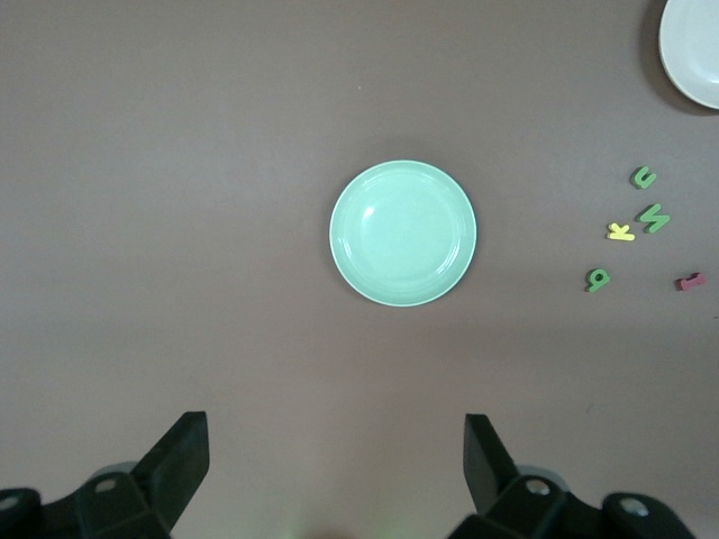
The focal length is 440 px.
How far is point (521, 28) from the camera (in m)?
0.576
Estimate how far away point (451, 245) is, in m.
0.614
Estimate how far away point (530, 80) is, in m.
0.584
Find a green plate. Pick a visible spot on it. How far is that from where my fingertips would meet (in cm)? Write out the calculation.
Where the fingertips would meet: at (335, 438), depth ≈ 16.4 cm
Green plate: at (402, 234), depth ≈ 61.7 cm
Ahead = object depth − fingertip depth = 61.7 − 16.4 = 45.3 cm
Right of the fingertips ≈ 6.6 cm
Down from the fingertips ≈ -11.9 cm
Distance = √(ahead² + right² + down²) = √(45.3² + 6.6² + (-11.9)²) = 47.3 cm
